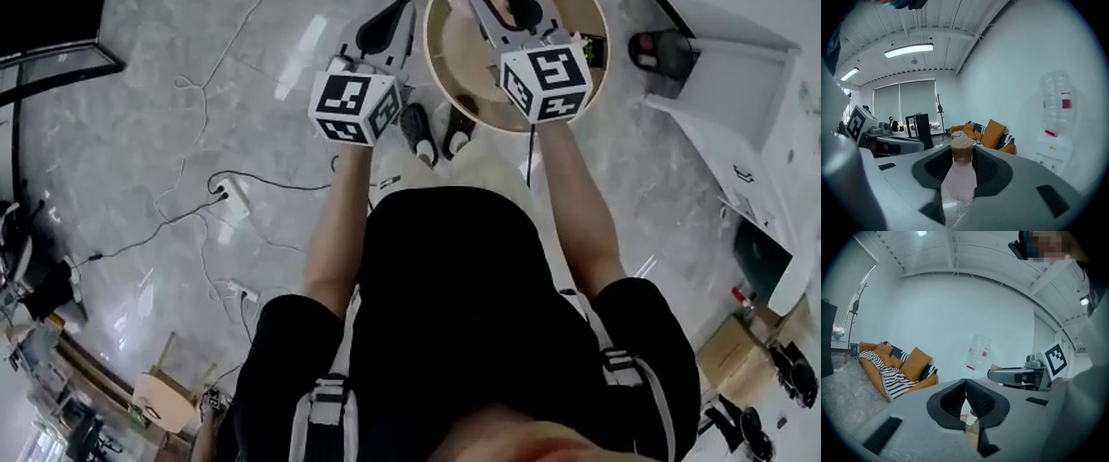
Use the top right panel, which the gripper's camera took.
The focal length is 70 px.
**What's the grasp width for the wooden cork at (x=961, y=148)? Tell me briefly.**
A grasp on the wooden cork at (x=961, y=148) requires a jaw opening of about 1.0 inches.

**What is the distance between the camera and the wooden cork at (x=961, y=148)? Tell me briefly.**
The z-distance from the camera to the wooden cork at (x=961, y=148) is 2.7 inches.

